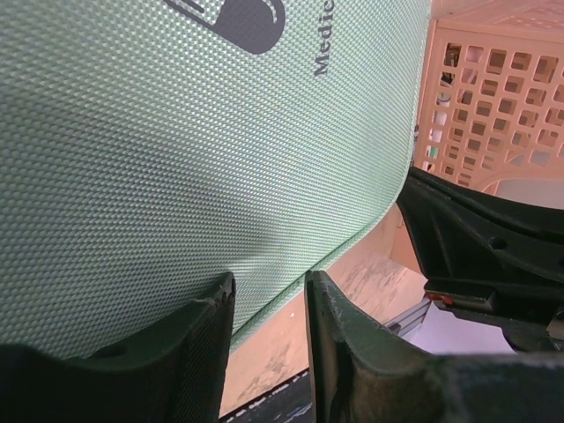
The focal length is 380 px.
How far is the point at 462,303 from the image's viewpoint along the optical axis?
233 mm

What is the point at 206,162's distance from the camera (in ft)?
0.370

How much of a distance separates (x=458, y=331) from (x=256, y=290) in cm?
82.2

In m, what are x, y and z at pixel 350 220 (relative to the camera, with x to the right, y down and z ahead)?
(0.035, 0.005, 0.193)

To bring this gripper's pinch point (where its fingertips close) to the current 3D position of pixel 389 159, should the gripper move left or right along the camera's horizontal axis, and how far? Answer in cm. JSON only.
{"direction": "right", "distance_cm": 5.9}

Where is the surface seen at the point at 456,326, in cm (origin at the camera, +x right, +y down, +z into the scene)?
(39.2, 25.9, 83.2)

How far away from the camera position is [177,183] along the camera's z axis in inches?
4.29

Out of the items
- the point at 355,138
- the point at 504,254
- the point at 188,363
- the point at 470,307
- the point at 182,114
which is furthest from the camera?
the point at 470,307

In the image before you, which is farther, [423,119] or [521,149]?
[423,119]

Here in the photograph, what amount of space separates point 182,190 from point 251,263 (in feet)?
0.152

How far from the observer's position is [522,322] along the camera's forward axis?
200 mm

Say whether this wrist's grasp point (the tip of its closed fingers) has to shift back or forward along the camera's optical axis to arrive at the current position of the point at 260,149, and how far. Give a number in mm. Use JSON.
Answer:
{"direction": "back", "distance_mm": 22}

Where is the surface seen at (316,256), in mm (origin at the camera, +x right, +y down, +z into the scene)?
(17, 21, 181)

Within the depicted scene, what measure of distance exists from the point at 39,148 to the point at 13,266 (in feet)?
0.091

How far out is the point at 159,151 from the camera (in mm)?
102

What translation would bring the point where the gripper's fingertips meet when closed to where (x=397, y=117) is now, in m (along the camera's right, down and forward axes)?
(0.061, -0.073, 0.039)

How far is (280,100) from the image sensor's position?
0.405 ft

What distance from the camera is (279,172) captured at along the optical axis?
5.41 inches

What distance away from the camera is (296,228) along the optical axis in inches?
6.25

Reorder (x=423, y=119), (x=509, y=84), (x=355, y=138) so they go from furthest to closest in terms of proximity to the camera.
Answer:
(x=423, y=119) → (x=509, y=84) → (x=355, y=138)

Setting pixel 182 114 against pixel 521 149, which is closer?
pixel 182 114

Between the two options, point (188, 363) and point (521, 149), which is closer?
point (188, 363)

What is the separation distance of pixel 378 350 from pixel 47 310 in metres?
0.081

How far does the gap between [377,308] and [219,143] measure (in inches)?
21.15

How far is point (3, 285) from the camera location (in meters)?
0.087

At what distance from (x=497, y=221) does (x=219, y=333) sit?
17.9cm

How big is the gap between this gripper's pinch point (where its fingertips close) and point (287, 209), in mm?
28
